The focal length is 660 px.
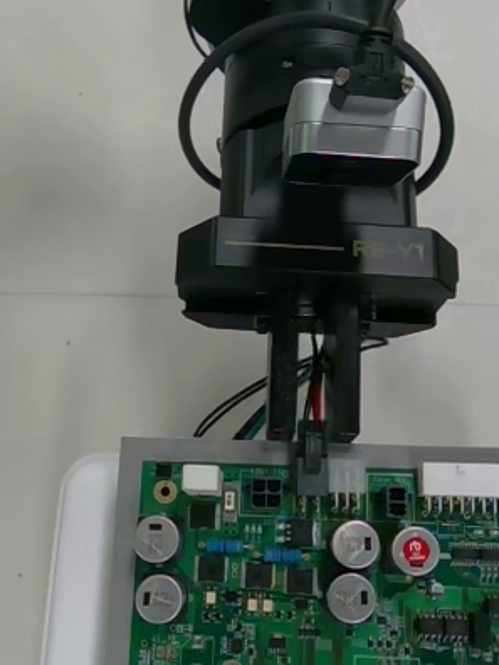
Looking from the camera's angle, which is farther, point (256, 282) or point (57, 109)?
point (57, 109)

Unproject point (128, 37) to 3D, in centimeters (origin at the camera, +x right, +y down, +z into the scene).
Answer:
(-9.6, -23.3, 54.5)

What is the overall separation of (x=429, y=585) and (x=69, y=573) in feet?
0.525

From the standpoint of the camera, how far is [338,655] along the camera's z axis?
24.1cm

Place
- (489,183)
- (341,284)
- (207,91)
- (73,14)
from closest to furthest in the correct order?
(341,284) → (489,183) → (207,91) → (73,14)

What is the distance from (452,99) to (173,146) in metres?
0.210

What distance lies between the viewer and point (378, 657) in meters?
0.240

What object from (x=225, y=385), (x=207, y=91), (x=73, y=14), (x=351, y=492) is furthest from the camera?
(x=73, y=14)

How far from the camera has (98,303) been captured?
46.2cm

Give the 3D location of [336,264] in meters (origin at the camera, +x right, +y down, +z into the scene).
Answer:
(0.034, -0.026, 0.267)

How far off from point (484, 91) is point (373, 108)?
1.127 feet

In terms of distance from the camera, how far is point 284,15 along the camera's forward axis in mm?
290

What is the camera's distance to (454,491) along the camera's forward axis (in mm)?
250

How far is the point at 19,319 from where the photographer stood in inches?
18.11

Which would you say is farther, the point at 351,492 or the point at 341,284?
the point at 341,284

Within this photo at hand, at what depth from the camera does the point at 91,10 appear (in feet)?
1.828

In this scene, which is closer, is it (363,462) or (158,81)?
(363,462)

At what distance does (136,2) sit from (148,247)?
8.76 inches

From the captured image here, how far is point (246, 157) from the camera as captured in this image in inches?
11.28

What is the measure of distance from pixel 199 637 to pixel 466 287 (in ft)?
1.005

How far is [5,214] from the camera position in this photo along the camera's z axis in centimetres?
49.2

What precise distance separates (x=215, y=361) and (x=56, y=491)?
13.4 cm

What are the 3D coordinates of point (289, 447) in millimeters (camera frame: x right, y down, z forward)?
(16, 47, 264)
